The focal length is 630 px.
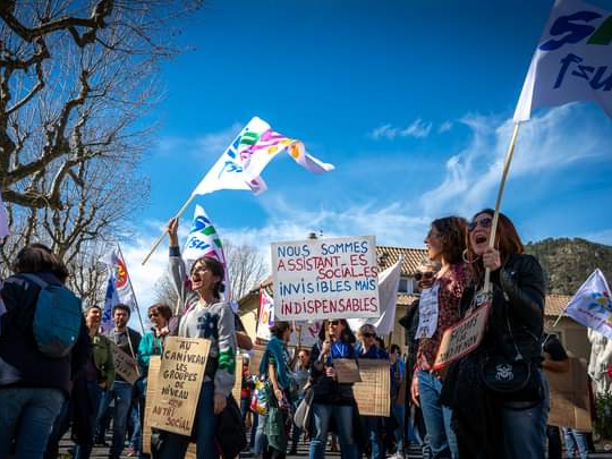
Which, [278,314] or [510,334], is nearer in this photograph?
[510,334]

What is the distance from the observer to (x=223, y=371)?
15.2 ft

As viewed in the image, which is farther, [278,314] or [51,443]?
[278,314]

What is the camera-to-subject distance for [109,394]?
394 inches

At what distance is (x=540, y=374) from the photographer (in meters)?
3.76

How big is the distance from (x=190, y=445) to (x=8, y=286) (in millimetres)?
2160

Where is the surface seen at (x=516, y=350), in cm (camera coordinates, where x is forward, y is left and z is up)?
(367, -119, -69)

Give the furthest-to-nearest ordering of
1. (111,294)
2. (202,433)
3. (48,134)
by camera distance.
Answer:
(48,134), (111,294), (202,433)

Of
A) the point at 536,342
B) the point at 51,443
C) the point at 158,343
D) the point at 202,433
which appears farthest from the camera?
the point at 158,343

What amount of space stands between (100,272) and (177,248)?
3121 cm

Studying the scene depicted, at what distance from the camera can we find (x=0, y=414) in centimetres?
372

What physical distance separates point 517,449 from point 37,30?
7.94 meters

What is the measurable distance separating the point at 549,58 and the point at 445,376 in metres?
2.16

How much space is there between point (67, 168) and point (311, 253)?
32.1 feet

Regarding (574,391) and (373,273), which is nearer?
(574,391)

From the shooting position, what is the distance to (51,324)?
393 centimetres

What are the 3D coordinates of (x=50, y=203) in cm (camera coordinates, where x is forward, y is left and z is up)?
(1501, 620, 63)

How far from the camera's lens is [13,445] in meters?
4.29

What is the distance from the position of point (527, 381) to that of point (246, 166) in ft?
17.1

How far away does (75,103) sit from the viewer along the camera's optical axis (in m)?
14.6

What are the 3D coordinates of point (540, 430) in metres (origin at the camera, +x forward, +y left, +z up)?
(3.68, -1.32, -1.14)

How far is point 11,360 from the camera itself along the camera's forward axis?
3.81 metres

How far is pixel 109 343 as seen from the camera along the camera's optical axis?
8550 millimetres
